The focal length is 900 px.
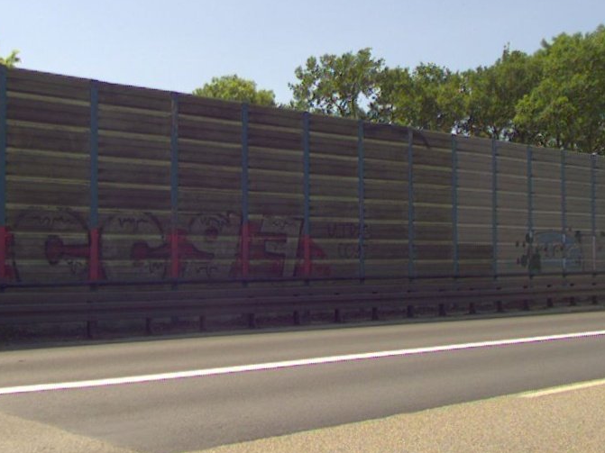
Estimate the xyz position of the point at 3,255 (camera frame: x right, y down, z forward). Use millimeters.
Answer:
(-5469, 506, 15896)

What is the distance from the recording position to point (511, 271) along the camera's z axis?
27543 millimetres

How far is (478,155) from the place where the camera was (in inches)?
1058

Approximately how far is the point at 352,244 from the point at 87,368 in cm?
1216

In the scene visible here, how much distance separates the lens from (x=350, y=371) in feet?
38.2

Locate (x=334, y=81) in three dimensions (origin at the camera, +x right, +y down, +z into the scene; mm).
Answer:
(2256, -10521, 68483)

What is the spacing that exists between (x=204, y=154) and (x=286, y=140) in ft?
8.43

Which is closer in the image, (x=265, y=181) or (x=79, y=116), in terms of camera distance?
(x=79, y=116)

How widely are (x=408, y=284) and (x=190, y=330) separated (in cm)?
669

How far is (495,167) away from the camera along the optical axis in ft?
90.0

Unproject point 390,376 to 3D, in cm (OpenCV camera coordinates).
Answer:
(105, 177, 1102)

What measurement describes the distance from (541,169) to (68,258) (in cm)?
1739

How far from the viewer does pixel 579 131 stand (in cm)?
6654

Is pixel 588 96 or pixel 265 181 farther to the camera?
pixel 588 96

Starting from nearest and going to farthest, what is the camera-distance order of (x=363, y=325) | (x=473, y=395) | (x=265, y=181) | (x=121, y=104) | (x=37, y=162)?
(x=473, y=395) → (x=37, y=162) → (x=121, y=104) → (x=363, y=325) → (x=265, y=181)

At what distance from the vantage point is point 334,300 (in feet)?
66.0

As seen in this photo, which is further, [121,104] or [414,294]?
[414,294]

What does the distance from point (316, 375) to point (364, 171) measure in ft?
41.6

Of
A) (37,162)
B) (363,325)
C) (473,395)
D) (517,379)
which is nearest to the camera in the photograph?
(473,395)

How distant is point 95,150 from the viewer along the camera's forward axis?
17.4m

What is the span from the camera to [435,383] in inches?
415

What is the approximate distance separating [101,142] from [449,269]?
11734 millimetres

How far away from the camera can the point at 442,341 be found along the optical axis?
15.9 meters
